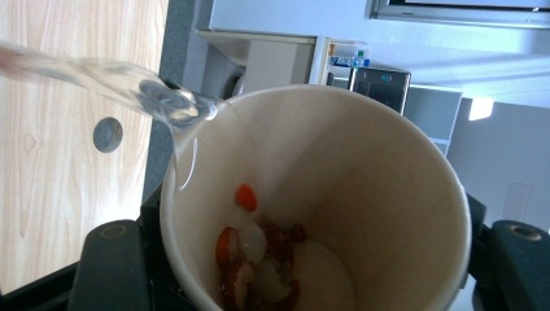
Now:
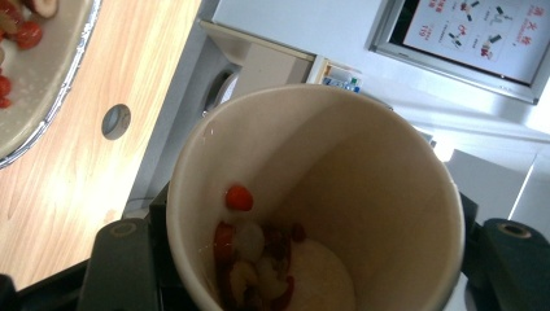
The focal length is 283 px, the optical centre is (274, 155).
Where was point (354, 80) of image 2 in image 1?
[361, 53]
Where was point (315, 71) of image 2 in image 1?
[319, 54]
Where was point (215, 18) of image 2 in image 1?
[212, 25]
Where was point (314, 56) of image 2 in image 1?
[315, 38]
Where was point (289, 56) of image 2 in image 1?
[290, 44]
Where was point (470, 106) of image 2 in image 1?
[494, 50]
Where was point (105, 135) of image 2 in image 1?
[101, 149]
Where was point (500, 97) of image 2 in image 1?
[528, 32]
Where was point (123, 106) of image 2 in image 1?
[112, 119]
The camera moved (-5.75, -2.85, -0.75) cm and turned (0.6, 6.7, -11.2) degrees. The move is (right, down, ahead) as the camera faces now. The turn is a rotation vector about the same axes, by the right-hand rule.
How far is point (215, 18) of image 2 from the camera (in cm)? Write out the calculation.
Match in image 1: (212, 25)
Lens distortion: small
With the camera's turn undone = (212, 25) rotated by (-0.6, -6.7, 11.2) degrees = (204, 12)
Parallax in x = 204 - 215 = -11 px
Pixels from centre = 204 - 274 = -70 px
Depth = (focal length × move right - pixels from centre × move ahead) / parallax = (283 × (-5.75) - (-70) × (-0.75)) / (-11) = (-1627.25 - 52.5) / (-11) = -1679.75 / (-11) = 152.7 cm
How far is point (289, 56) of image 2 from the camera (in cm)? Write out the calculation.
Match in image 1: (290, 44)
Lens distortion: small
With the camera's turn undone = (290, 44) rotated by (-0.6, -6.7, 11.2) degrees = (278, 50)
Parallax in x = 278 - 289 = -11 px
Pixels from centre = 278 - 274 = 4 px
Depth = (focal length × move right - pixels from centre × move ahead) / parallax = (283 × (-5.75) - 4 × (-0.75)) / (-11) = (-1627.25 - (-3)) / (-11) = -1624.25 / (-11) = 147.7 cm
